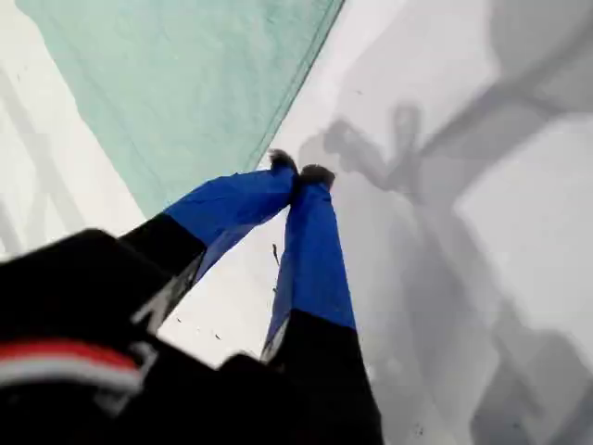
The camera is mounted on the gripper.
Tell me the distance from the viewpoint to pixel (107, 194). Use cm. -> roughly 30.0 cm
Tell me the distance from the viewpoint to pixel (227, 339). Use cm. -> roughly 26.3 cm
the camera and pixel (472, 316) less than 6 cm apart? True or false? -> false
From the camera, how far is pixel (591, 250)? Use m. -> roughly 0.125 m
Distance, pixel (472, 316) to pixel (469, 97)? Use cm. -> roughly 7.2 cm
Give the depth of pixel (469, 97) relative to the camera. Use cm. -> roughly 13.4 cm
